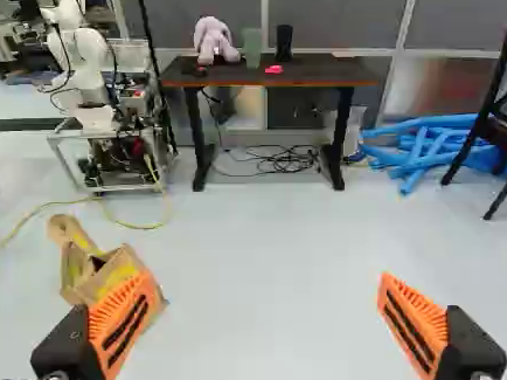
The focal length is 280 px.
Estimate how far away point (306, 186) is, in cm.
176.7
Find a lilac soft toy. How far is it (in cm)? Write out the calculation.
Pixel: (213, 40)
Opposite edges: (194, 42), (230, 38)
Size in pixels = √((230 - 194)² + (42 - 38)²) = 36 px
True size ≈ 20.3 cm
Depth = focal length × true size / size in pixels = 280 × 20.3 / 36 = 157.9 cm
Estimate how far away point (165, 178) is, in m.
1.641
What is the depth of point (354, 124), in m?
1.799
